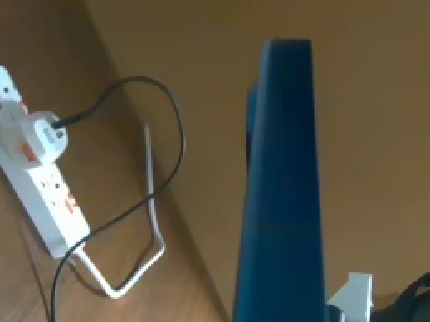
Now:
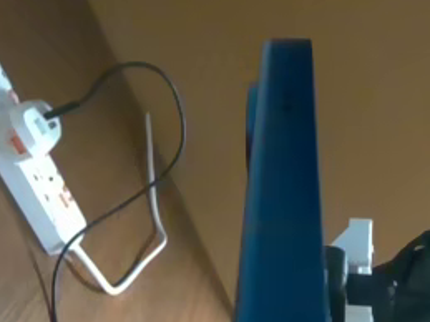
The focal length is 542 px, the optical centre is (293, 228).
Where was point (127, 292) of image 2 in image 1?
[127, 296]
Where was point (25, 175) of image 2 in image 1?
[34, 181]
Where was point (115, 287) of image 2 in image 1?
[116, 291]
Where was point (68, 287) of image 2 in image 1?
[71, 290]
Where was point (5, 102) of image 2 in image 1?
[16, 112]
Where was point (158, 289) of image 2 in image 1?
[157, 294]
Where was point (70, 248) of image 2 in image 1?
[74, 252]
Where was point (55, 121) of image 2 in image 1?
[62, 131]
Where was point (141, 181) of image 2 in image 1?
[141, 193]
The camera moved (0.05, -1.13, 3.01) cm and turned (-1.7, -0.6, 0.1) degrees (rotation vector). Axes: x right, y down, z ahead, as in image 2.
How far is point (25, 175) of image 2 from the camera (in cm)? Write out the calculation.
Match in image 1: (34, 181)
Lens distortion: small
With the camera's turn undone = (34, 181) rotated by (1.7, 0.6, -0.1) degrees = (40, 165)
Parallax in x = 40 - 25 = 15 px
Pixels from centre = 40 - 293 = -253 px
Depth = (focal length * move right - pixels from centre * move ahead) / parallax = (542 * 0.05 - (-253) * 3.01) / 15 = (27.1 - (-761.53)) / 15 = 788.63 / 15 = 52.6 cm
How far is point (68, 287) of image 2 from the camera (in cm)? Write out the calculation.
Match in image 1: (71, 290)
Lens distortion: small
With the camera's turn undone = (71, 290) rotated by (1.7, 0.6, -0.1) degrees = (78, 274)
Parallax in y = 274 - 287 = -13 px
Pixels from centre = 274 - 228 = 46 px
Depth = (focal length * move down - pixels from centre * move ahead) / parallax = (542 * (-1.13) - 46 * 3.01) / (-13) = (-612.46 - 138.46) / (-13) = -750.92 / (-13) = 57.8 cm
